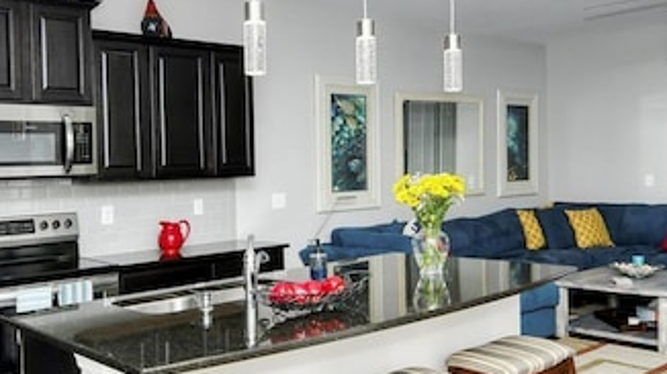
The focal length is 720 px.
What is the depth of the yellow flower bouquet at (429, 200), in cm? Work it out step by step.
Opposite edges: (392, 189), (467, 189)
True size ≈ 31.9 cm
Apparent size = 467 - 392 = 75 px
Distance = focal length × true size / apparent size = 720 × 31.9 / 75 = 306.2 cm
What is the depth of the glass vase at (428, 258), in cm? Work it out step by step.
Opposite edges: (433, 230), (433, 281)
True size ≈ 21.7 cm
Apparent size = 281 - 230 = 51 px
Distance = focal length × true size / apparent size = 720 × 21.7 / 51 = 306.4 cm
